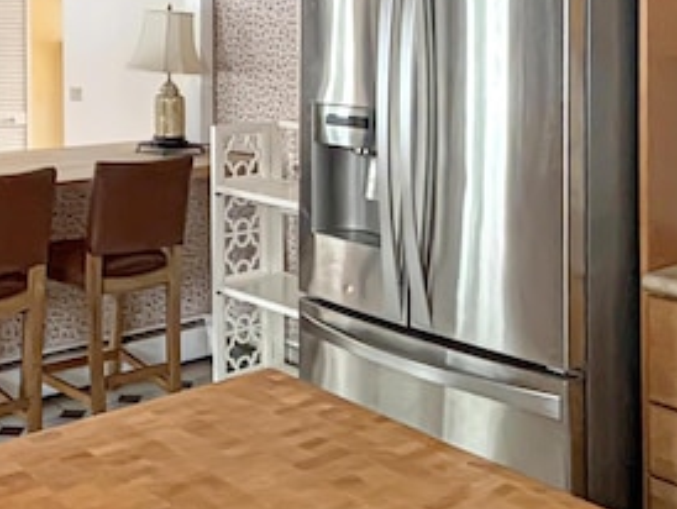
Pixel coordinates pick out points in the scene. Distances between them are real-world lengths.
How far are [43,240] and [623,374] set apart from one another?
1989mm

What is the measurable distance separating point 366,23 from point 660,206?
0.85 metres

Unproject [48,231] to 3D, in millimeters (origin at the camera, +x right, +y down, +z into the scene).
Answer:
(-1001, -81, 3704)

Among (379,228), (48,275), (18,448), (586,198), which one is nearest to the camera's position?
(18,448)

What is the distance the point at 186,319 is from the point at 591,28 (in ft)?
9.69

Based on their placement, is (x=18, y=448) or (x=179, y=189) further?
(x=179, y=189)

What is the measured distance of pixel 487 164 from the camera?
260 cm

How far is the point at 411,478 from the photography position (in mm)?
1472

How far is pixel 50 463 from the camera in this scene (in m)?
1.48

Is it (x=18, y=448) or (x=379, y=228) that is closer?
(x=18, y=448)

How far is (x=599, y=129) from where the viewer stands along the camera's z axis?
248 centimetres

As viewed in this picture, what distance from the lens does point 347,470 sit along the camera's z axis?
4.88 ft

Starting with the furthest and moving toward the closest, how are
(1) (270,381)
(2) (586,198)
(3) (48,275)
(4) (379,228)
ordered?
(3) (48,275) > (4) (379,228) > (2) (586,198) > (1) (270,381)

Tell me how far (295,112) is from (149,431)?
118 inches

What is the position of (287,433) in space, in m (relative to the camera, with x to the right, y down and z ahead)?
(-0.08, 0.26, 1.62)

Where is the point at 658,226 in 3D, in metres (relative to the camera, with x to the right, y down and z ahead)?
(0.71, -0.06, 2.56)

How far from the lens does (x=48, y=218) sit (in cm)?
367

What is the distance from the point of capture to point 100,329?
4.00 m

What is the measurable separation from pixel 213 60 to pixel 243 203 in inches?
36.5

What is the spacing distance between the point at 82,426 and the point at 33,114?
594cm

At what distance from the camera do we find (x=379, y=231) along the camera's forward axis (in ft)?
9.61

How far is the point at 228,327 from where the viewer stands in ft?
13.6

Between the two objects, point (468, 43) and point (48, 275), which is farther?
point (48, 275)
